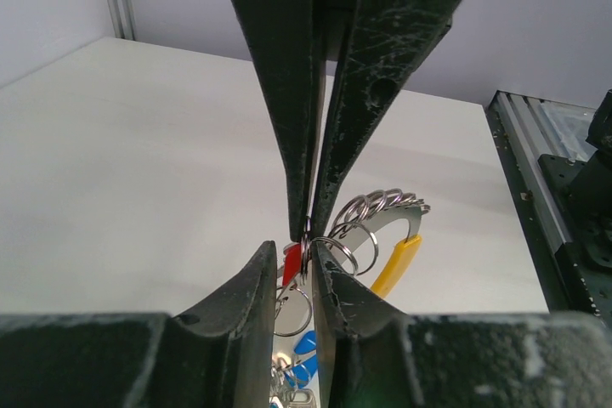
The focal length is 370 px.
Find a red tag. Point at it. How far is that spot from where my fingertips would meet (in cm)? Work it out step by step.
Where the fingertips would meet: at (293, 249), depth ≈ 14.9 cm
Red tag: at (291, 251), depth ≈ 15.9 cm
Forward = object depth − fingertip depth = 15.9 − 14.9 = 1.0 cm
Right of the fingertips ≈ -0.1 cm
Down from the fingertips ≈ 0.2 cm
Total distance = √(forward² + right² + down²) = √(1.0² + (-0.1)² + 0.2²) = 1.0 cm
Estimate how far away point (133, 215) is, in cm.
36.1
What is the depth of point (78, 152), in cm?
42.5
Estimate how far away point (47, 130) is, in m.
0.45
